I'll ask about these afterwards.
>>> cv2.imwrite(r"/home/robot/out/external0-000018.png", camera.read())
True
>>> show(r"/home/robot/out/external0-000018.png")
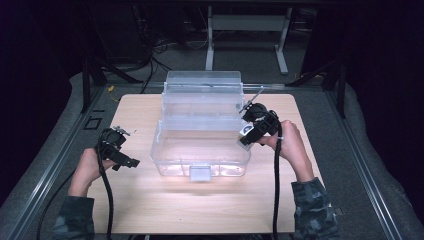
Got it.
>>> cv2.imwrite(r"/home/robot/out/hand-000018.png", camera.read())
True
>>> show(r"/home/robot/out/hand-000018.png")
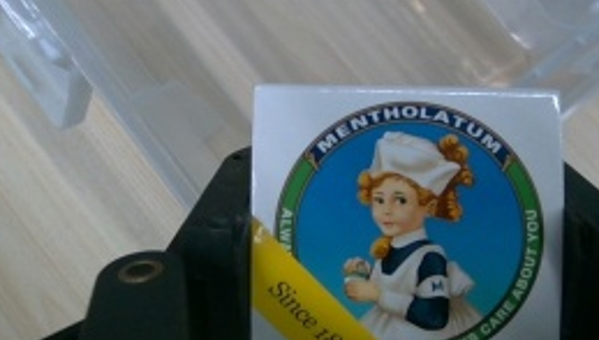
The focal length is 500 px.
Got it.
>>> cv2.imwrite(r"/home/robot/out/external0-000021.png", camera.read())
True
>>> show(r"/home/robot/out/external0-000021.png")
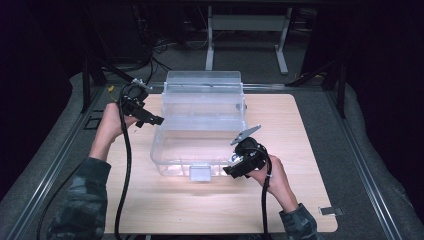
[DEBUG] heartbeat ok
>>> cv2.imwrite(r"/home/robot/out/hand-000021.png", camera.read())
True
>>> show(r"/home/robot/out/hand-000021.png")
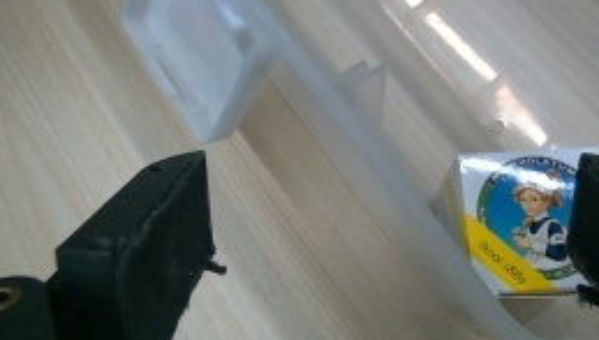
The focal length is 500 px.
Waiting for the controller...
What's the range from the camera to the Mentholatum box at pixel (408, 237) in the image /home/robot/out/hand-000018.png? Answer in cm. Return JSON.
{"estimate_cm": 7.7}
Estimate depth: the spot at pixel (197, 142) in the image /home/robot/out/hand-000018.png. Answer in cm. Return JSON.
{"estimate_cm": 28.2}
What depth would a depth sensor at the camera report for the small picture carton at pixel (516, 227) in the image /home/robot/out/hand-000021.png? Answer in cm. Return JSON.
{"estimate_cm": 14.4}
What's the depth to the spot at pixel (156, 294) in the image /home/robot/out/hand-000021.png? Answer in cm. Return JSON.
{"estimate_cm": 7.6}
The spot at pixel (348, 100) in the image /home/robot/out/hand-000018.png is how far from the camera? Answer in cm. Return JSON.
{"estimate_cm": 7.9}
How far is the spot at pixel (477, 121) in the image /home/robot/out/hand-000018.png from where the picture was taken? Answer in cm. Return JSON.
{"estimate_cm": 7.7}
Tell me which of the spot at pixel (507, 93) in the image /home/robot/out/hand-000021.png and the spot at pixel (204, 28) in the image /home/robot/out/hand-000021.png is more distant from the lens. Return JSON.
{"estimate": "spot at pixel (507, 93) in the image /home/robot/out/hand-000021.png"}
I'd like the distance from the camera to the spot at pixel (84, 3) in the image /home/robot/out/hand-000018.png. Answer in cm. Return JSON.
{"estimate_cm": 29.2}
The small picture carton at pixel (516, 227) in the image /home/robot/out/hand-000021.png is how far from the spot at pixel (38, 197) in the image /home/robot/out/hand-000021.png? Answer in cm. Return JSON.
{"estimate_cm": 20.9}
